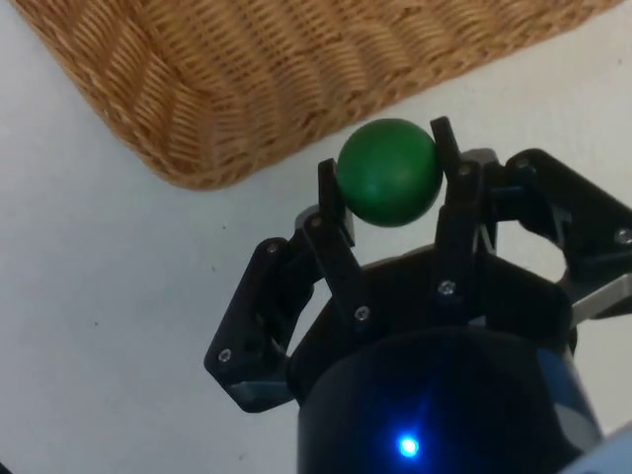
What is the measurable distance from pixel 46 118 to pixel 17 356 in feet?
0.764

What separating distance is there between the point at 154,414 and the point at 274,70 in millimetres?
365

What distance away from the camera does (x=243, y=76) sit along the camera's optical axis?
36.6 cm

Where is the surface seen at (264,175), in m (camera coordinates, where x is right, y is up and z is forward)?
(-0.038, 0.052, 0.427)

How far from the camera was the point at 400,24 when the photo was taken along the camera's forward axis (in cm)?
34.3

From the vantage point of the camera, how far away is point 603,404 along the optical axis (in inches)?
24.08

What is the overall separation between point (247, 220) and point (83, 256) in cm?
12.8

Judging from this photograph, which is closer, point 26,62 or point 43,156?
point 26,62

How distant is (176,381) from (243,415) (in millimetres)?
80

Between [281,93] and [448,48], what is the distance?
0.099 metres

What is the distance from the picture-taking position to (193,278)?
47.9 centimetres

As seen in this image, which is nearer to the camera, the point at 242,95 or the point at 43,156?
the point at 242,95

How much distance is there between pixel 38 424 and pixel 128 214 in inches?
10.50

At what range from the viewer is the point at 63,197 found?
1.405 ft

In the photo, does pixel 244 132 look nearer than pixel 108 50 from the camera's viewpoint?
No

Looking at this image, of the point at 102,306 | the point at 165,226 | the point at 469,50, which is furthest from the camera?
the point at 102,306

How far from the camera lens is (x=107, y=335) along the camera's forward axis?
51.0cm

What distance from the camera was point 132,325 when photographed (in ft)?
1.657

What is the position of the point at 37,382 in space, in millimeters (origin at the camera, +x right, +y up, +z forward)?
(-250, -120, 540)

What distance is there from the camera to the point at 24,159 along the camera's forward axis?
0.408 m

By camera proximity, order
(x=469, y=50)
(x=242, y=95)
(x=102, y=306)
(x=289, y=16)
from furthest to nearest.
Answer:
(x=102, y=306) → (x=242, y=95) → (x=289, y=16) → (x=469, y=50)

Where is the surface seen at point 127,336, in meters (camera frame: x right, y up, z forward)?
(-0.161, -0.075, 0.512)

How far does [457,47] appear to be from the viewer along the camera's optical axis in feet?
1.071
